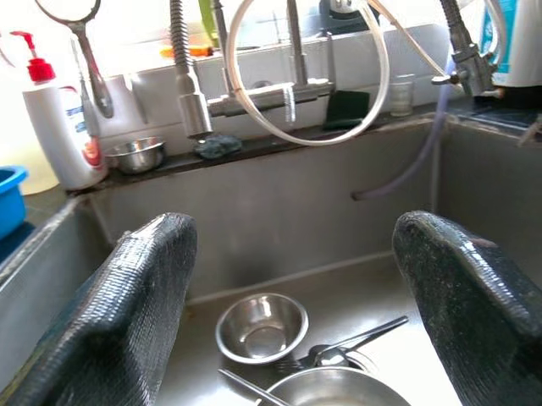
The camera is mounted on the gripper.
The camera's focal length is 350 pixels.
Of the surface at (x=50, y=113) and the surface at (x=522, y=318), the one nearer the lens is the surface at (x=522, y=318).
Of the surface at (x=412, y=182) and the surface at (x=155, y=163), the one nearer the lens is the surface at (x=155, y=163).
From the viewpoint of this photo, the surface at (x=361, y=61) is 512 mm away.
Relative to the camera, the surface at (x=405, y=200) sits at a depth of 555 mm.
Judging by eye, the surface at (x=268, y=194) is 508 mm from the camera.
The vector from the surface at (x=268, y=194) to the surface at (x=405, y=200) has a length of 230 mm.
Measured in 3D, the distance from the surface at (x=50, y=113) to the surface at (x=155, y=163) is 134 mm.
